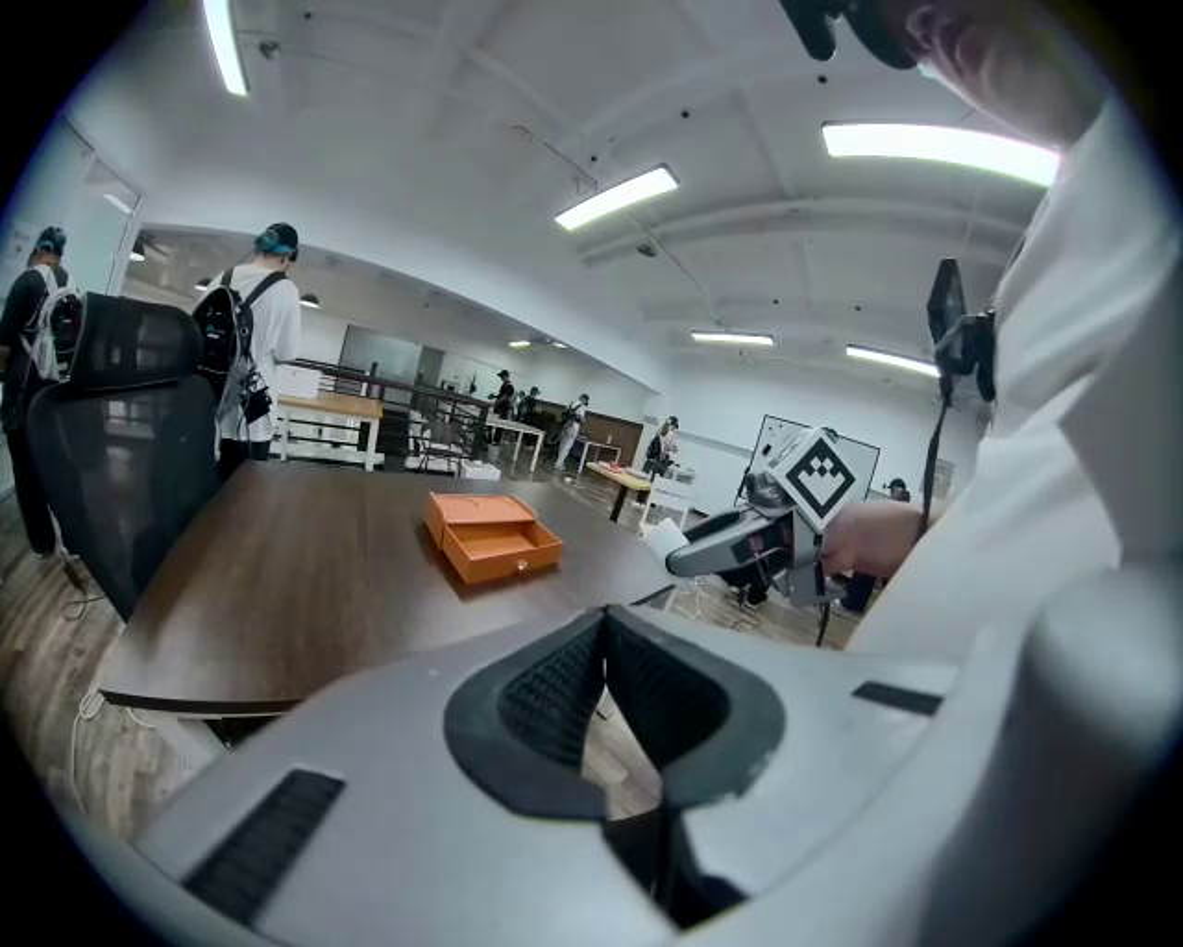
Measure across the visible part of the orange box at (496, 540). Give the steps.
Real span ≈ 29.8 cm
Endpoints: (433, 540), (561, 540)
Span in pixels = 561 − 433 = 128 px
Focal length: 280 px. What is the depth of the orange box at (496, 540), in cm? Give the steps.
Depth = focal length × real span ÷ span in pixels = 280 × 29.8 ÷ 128 = 65.2 cm
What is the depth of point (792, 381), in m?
4.055
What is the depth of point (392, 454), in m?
2.724
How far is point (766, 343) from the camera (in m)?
3.227
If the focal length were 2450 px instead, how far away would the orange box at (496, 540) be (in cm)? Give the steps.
Depth = focal length × real span ÷ span in pixels = 2450 × 29.8 ÷ 128 = 570.4 cm
